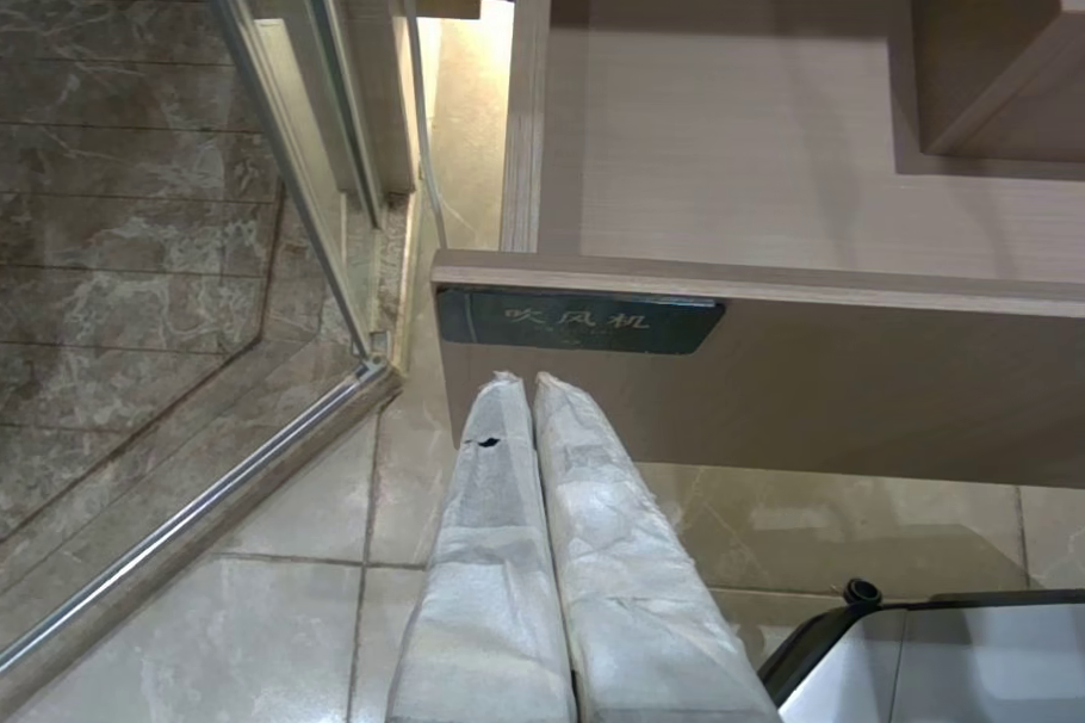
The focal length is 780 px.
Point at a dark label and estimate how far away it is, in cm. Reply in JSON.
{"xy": [580, 321], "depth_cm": 25.3}
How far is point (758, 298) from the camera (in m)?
0.236
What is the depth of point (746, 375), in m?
0.294
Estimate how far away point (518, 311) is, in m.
0.248
